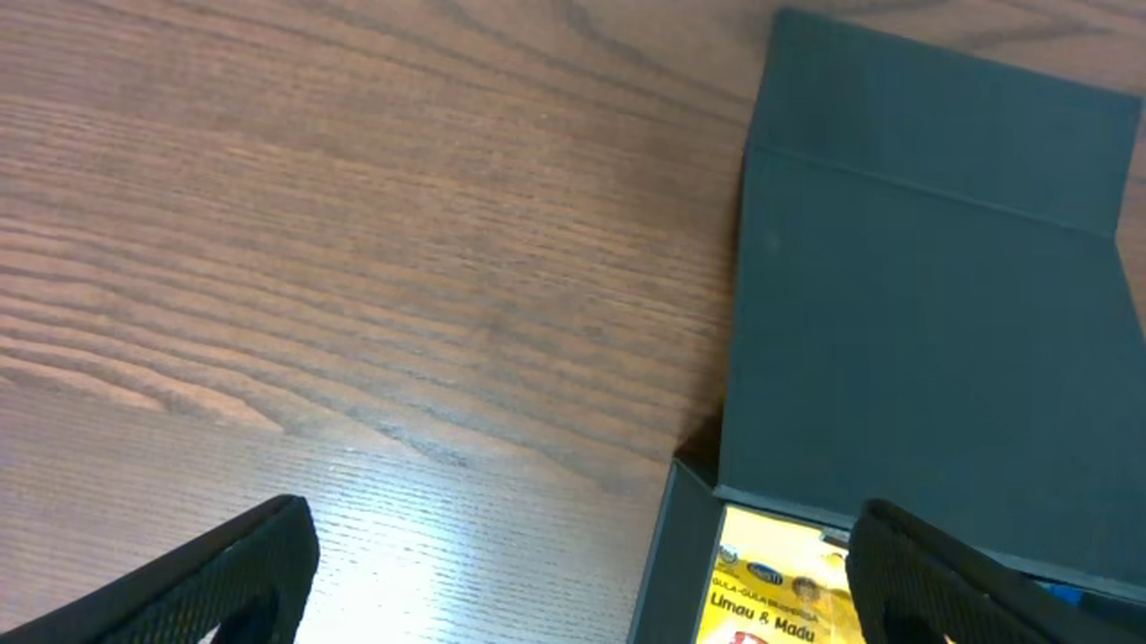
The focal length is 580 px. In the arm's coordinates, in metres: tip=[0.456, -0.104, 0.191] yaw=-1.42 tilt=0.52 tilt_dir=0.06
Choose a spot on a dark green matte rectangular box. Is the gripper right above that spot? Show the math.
Dark green matte rectangular box: pixel (937, 383)
Going straight down, the gripper lands at: (554, 413)
Error right in the image ≈ 0.164 m
Error up in the image ≈ 0.019 m
Image right, in the arm's axes = (cos(yaw), sin(yaw)) = (cos(-1.42), sin(-1.42)) = (0.150, -0.989)
Image up, in the arm's axes = (-sin(yaw), cos(yaw)) = (0.989, 0.150)
Move = error right · image right + error up · image up = 0.164 · (0.150, -0.989) + 0.019 · (0.989, 0.150) = (0.043, -0.159) m
New position = tip + move = (0.456, -0.104) + (0.043, -0.159) = (0.499, -0.263) m
Length of the move = √(0.043² + (-0.159)²) = 0.165 m
Lined up (within 0.02 m)? 0.165 ≥ 0.02, so no
